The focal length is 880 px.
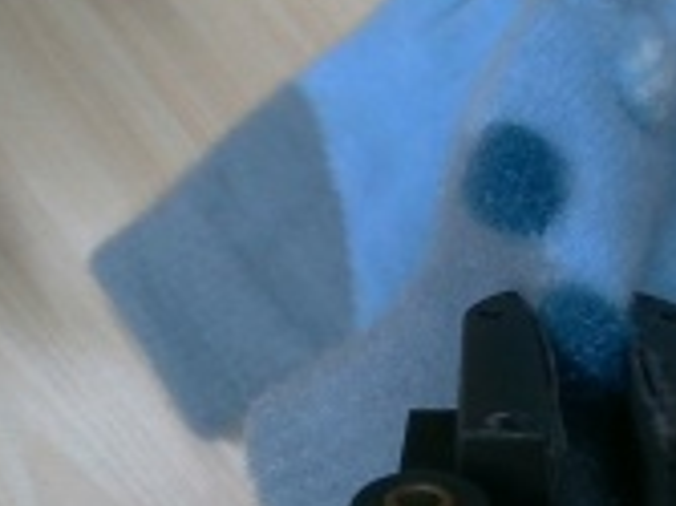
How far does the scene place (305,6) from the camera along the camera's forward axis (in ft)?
0.787

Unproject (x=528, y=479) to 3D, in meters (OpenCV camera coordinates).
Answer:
(0.015, 0.017, 0.065)

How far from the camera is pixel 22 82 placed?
255 millimetres

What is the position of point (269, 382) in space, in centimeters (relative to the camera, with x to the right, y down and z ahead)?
(-1.5, 2.9, 20.2)

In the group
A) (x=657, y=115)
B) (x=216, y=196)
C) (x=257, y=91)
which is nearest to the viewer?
(x=657, y=115)

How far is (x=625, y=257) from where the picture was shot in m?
0.085

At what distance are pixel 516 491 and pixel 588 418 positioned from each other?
2.0 cm

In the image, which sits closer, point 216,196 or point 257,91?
point 216,196

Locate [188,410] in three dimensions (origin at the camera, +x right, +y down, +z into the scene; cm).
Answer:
(-3.3, 3.6, 20.5)

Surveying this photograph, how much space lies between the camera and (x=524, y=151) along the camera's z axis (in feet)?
0.283

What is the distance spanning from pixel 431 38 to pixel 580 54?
5.43 inches

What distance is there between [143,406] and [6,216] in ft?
0.211

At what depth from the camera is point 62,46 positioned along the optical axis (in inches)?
10.02

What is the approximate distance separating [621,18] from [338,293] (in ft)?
0.412

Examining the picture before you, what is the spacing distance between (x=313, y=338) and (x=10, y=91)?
0.375 ft

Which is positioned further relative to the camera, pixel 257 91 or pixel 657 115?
pixel 257 91

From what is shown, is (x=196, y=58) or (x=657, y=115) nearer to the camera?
(x=657, y=115)

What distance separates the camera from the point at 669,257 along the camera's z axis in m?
0.095

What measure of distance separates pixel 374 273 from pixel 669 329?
128 millimetres

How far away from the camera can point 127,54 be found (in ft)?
0.817

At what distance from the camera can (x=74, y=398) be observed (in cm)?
22.9

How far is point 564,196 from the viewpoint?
0.280 feet

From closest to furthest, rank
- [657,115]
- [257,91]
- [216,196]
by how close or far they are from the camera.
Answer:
[657,115], [216,196], [257,91]
